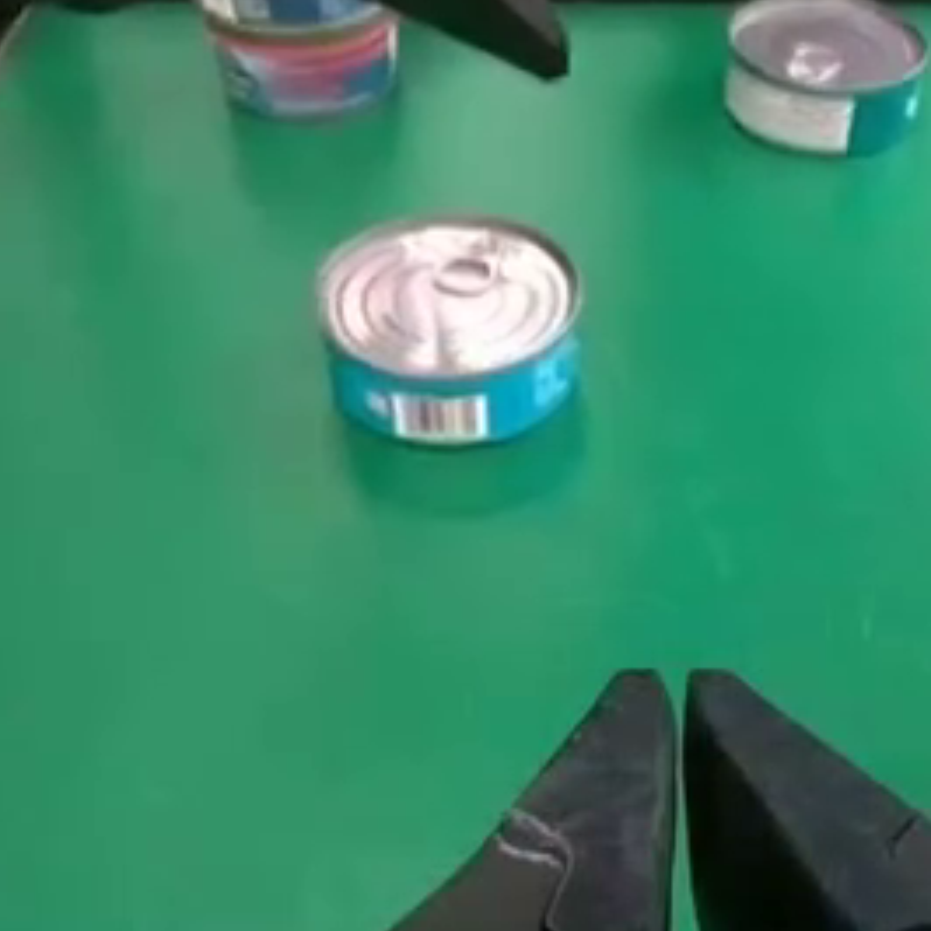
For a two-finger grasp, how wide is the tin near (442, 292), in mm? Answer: Approximately 76 mm.
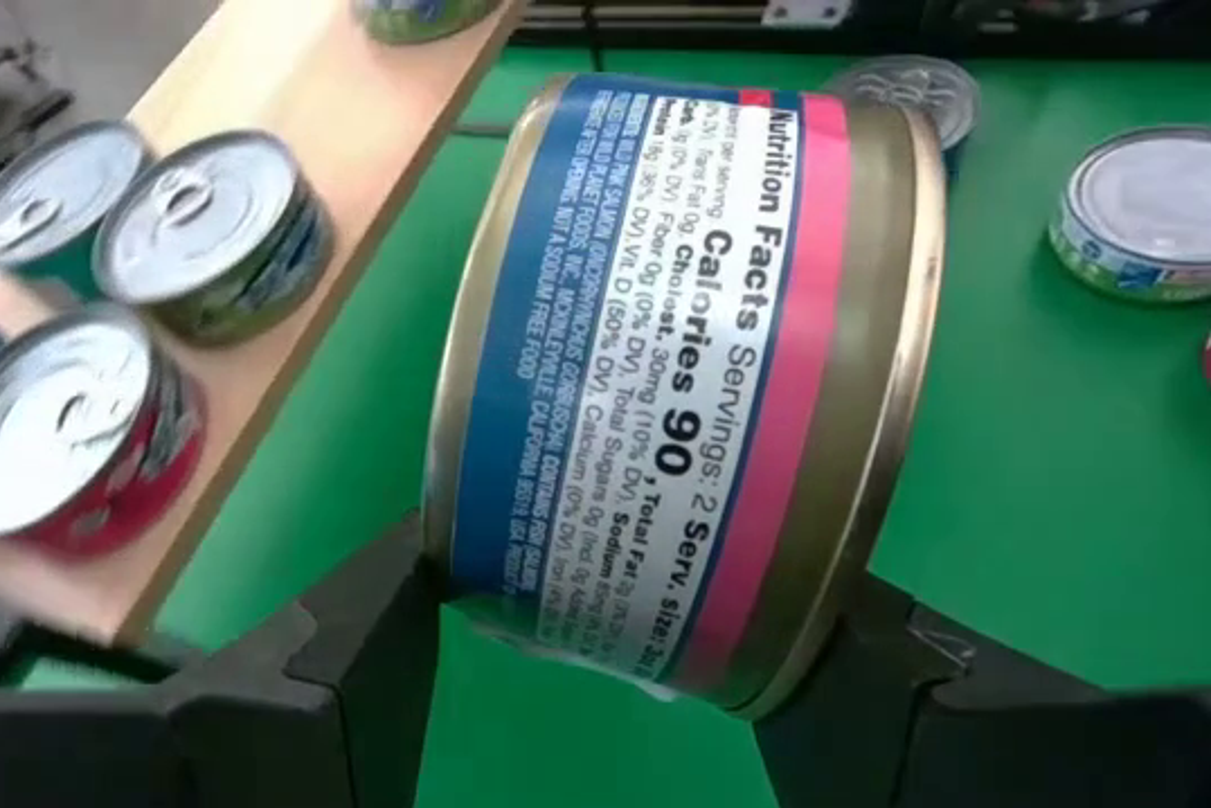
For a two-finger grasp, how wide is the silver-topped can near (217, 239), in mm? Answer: Approximately 76 mm.
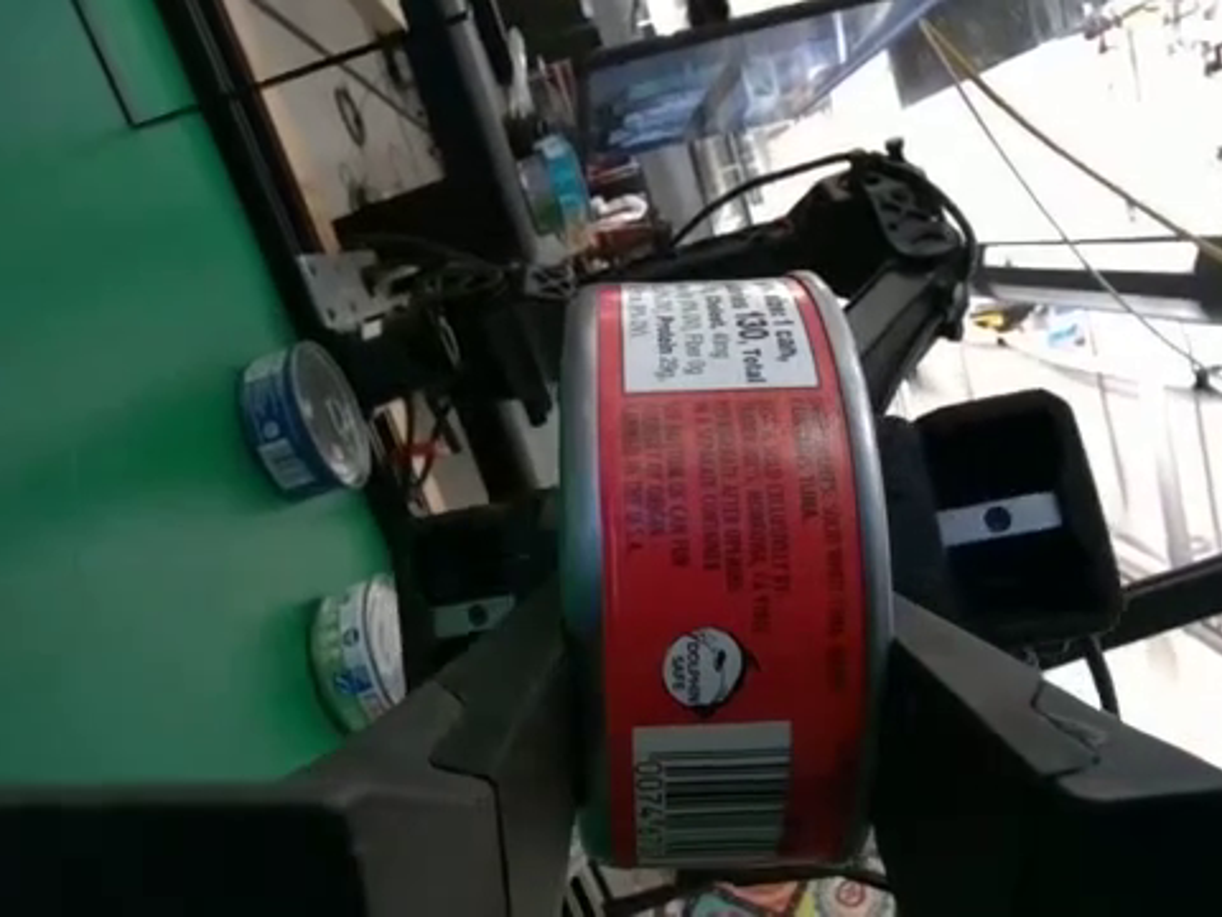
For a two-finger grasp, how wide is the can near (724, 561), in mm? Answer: Approximately 34 mm.
